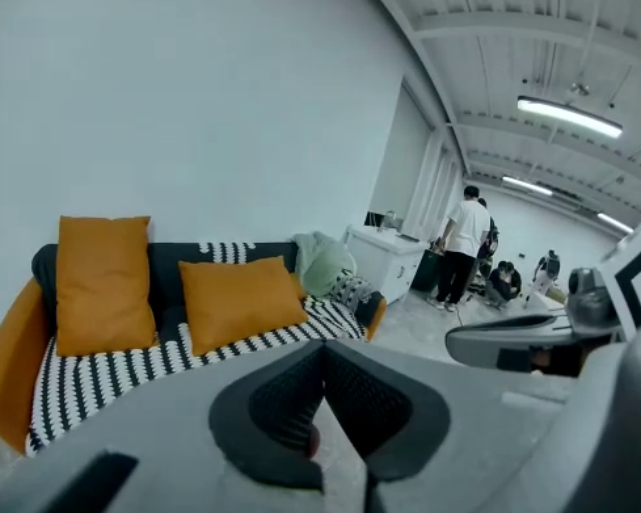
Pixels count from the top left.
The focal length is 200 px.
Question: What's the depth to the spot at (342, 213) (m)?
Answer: 1.63

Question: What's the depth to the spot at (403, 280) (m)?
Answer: 1.95

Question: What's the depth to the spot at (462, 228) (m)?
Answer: 2.08

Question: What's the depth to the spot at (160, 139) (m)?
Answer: 0.61

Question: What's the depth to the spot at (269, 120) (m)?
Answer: 0.91

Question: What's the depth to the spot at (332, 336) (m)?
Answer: 0.98

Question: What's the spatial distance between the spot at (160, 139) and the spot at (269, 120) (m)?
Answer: 0.55

